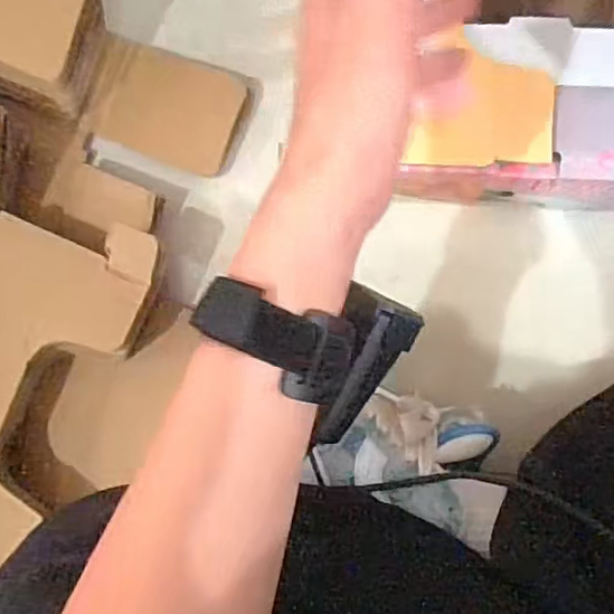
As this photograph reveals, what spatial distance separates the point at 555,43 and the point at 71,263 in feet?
1.322

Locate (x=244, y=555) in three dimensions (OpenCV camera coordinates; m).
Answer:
(-0.022, 0.098, 0.250)

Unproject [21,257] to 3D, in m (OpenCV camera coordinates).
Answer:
(-0.214, -0.034, 0.546)

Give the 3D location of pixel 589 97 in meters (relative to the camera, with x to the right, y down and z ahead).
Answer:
(0.174, -0.125, 0.379)

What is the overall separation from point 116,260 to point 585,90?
13.24 inches

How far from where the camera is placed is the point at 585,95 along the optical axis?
379 mm

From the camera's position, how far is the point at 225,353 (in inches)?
9.78

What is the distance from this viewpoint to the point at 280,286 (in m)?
0.244

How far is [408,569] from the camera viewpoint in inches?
15.45

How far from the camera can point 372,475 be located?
412 mm

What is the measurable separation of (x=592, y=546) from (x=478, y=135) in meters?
0.276

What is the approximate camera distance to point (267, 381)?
0.815 feet

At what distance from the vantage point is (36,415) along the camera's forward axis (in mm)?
519

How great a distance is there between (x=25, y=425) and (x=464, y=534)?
338 millimetres

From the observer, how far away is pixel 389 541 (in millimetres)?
396

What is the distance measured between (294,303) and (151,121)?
1.270 feet

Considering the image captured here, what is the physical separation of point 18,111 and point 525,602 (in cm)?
50.6

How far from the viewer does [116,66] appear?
557mm
